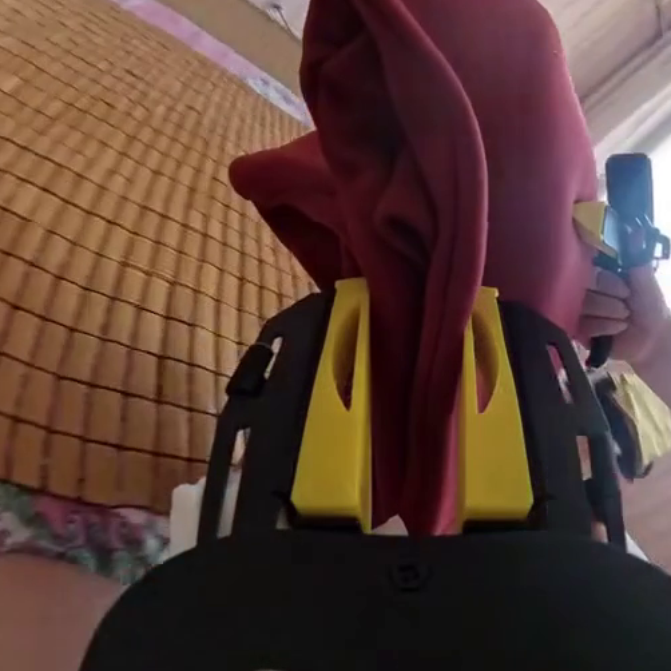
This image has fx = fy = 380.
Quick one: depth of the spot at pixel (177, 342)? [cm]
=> ~28.8cm
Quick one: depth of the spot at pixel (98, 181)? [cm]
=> ~30.8cm
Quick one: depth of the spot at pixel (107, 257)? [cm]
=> ~28.1cm
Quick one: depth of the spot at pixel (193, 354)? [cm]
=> ~29.3cm
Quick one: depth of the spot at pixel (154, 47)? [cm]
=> ~50.7cm
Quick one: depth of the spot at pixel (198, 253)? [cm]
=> ~35.3cm
